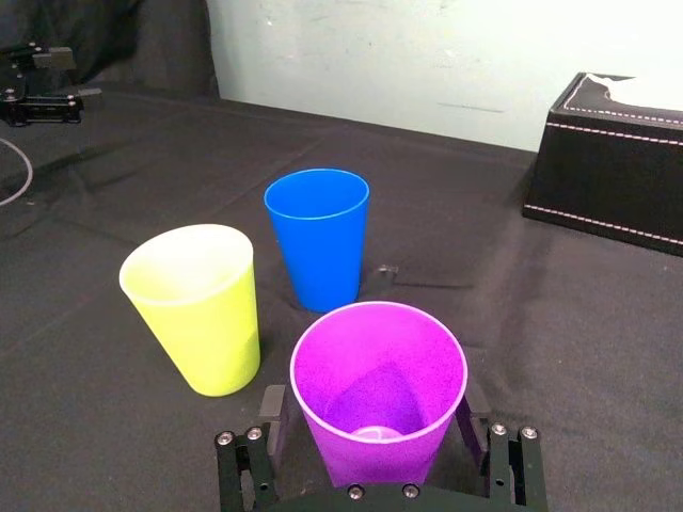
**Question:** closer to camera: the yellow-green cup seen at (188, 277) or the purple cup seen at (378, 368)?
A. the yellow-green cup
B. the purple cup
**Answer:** B. the purple cup

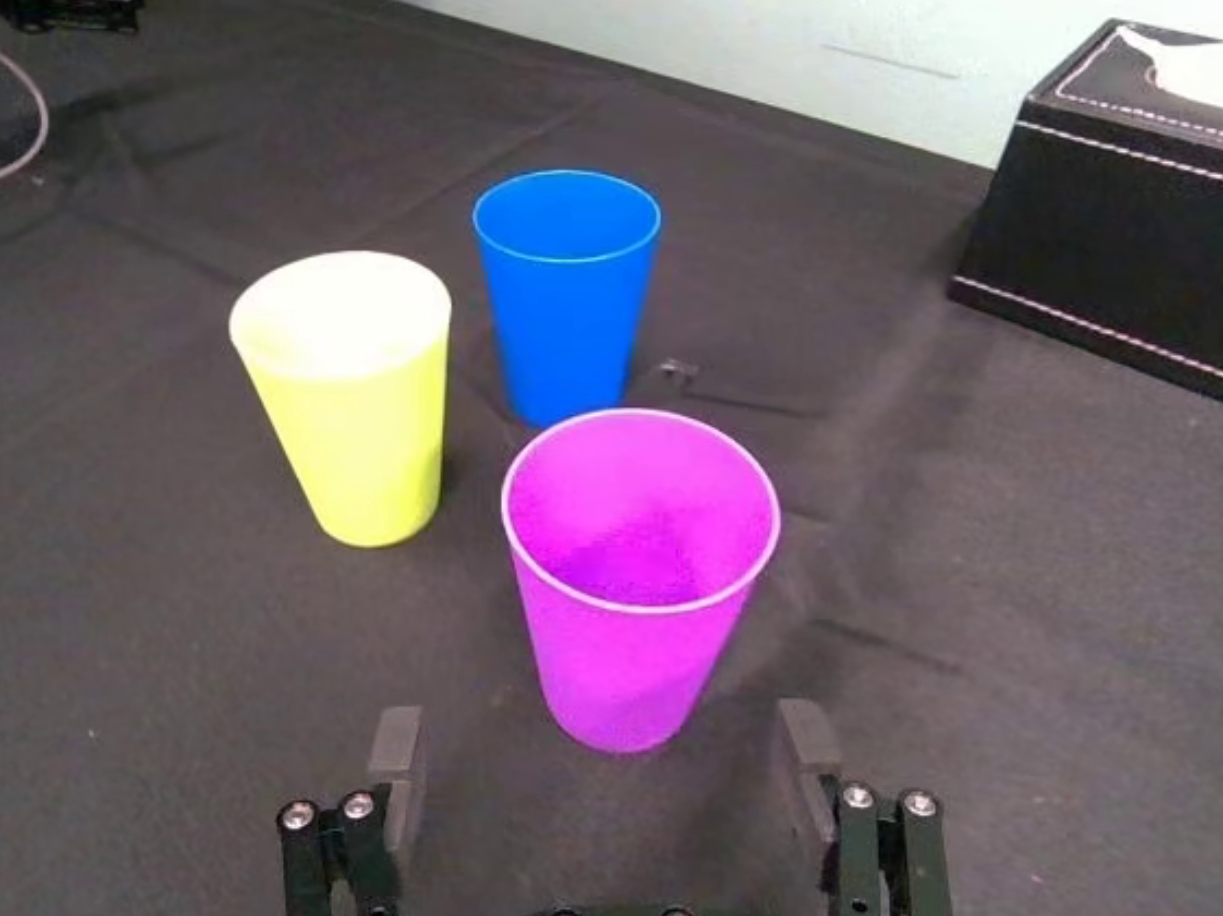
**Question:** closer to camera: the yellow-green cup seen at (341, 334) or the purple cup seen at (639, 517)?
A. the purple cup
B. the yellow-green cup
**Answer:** A. the purple cup

